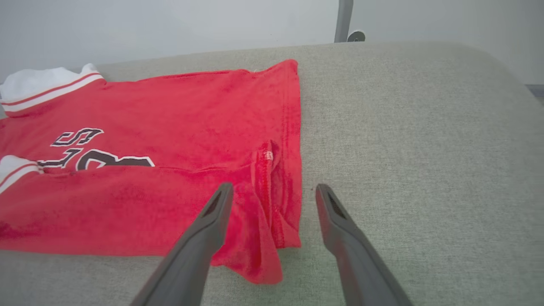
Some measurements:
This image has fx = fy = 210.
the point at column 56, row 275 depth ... 0.168 metres.
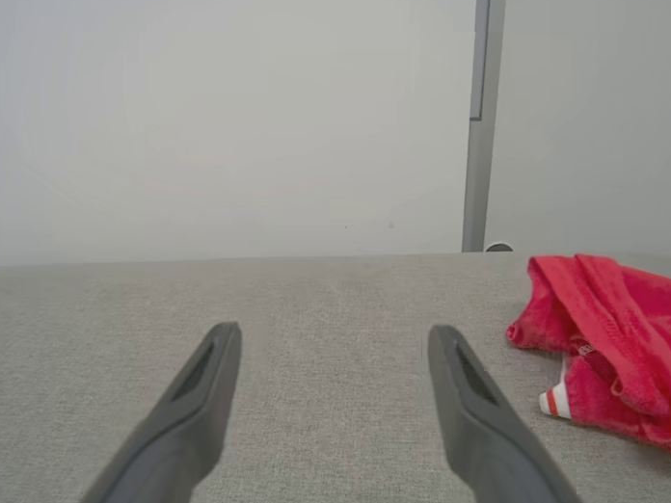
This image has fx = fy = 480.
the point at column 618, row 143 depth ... 0.617 metres.
